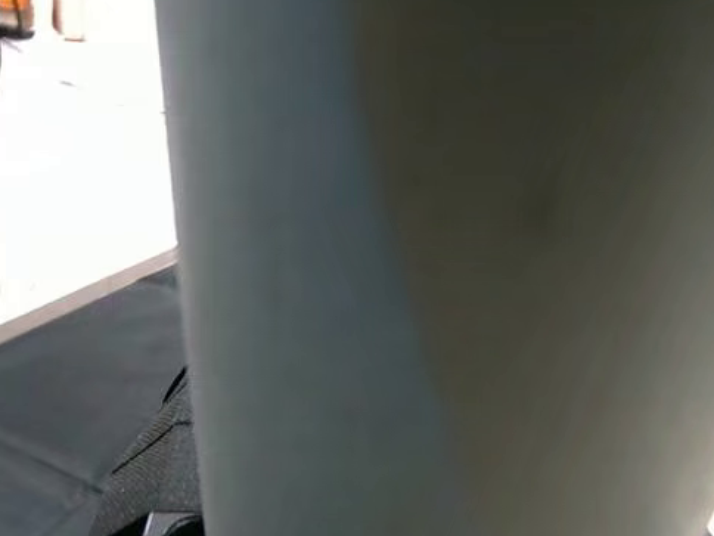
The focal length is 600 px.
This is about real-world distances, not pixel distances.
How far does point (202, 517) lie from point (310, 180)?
0.131ft

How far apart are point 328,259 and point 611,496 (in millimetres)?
33

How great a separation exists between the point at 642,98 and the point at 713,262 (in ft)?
0.047

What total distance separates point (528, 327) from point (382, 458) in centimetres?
1.7

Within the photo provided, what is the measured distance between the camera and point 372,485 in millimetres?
52

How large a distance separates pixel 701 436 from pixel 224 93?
4.9 centimetres

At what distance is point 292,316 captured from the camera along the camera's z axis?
0.048m

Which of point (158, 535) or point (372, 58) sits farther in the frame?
point (158, 535)

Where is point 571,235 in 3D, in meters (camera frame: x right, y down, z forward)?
(0.015, -0.002, 0.043)

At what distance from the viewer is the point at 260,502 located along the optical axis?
0.186 ft

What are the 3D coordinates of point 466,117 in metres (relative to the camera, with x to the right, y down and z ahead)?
(0.007, -0.010, 0.040)

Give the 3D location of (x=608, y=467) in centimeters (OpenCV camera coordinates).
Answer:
(2.1, 1.7, 5.2)

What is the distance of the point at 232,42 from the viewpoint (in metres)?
0.042

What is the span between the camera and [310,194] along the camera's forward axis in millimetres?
44

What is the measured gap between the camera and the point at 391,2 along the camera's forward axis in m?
0.038

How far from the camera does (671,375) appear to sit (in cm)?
4.9

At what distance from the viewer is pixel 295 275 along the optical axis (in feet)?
0.153

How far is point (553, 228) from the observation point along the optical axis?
0.043 metres

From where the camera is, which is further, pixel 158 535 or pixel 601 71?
pixel 158 535
